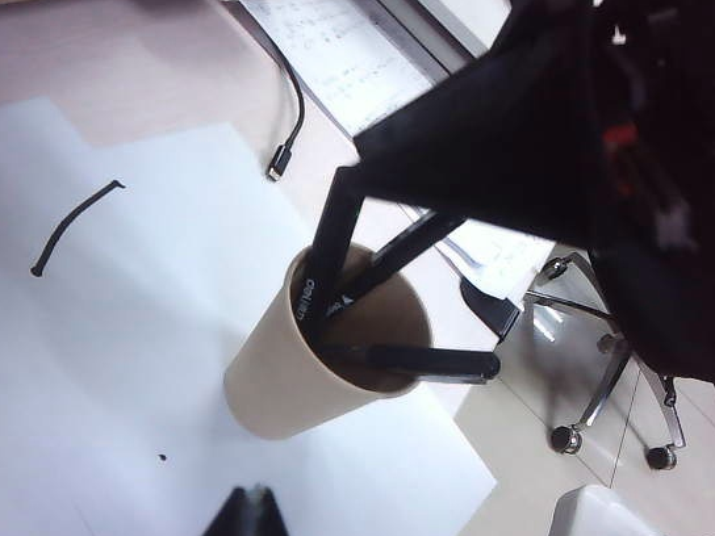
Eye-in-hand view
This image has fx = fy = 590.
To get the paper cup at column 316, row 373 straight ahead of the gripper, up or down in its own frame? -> down
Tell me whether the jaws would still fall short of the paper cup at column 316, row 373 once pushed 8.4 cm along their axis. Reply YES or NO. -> YES
